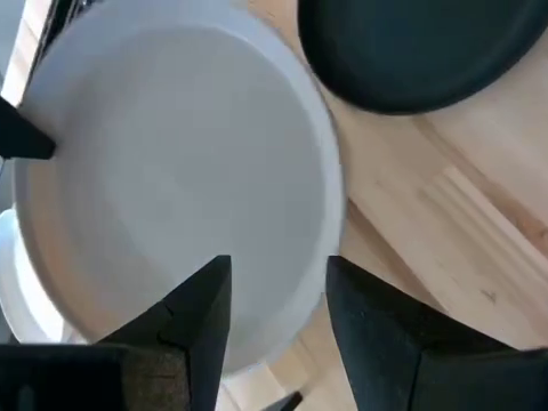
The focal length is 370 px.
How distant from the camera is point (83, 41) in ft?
0.64

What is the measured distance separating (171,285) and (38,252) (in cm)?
8.4

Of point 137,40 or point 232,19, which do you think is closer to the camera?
point 232,19

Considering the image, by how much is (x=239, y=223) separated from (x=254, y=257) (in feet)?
0.06

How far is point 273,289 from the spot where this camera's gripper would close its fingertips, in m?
0.06

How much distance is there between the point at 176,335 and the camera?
0.197 ft

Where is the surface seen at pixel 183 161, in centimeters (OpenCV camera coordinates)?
(-4.9, -2.4, 19.7)

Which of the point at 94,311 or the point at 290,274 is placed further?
the point at 94,311

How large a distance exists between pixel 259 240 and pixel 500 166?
22.6 cm

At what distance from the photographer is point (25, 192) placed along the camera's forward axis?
0.680 feet

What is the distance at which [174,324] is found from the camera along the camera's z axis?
0.06m

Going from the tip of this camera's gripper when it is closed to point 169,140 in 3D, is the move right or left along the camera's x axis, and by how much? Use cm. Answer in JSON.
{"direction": "left", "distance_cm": 6.0}

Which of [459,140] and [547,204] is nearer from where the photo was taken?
[547,204]

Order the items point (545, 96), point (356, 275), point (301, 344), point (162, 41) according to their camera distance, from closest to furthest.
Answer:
point (356, 275) < point (162, 41) < point (545, 96) < point (301, 344)

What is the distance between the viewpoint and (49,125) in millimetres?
209

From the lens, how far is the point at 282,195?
0.17 metres

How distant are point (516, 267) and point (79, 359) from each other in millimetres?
344

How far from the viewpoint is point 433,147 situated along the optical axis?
12.79 inches

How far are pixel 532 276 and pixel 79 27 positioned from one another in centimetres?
35.8

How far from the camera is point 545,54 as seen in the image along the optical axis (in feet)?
0.91

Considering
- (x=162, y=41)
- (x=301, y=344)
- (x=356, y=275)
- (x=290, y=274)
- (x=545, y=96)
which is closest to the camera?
(x=356, y=275)

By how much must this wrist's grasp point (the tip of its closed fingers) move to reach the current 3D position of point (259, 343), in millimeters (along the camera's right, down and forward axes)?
(-10, 42, 56)

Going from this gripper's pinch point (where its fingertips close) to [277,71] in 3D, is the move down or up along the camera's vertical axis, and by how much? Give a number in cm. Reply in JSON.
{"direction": "up", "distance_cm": 7.9}

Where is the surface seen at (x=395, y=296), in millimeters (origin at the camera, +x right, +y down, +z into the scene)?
(26, 19, 80)

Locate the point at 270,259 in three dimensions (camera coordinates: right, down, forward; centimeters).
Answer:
(-0.2, 2.5, 17.3)

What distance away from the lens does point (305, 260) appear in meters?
0.16
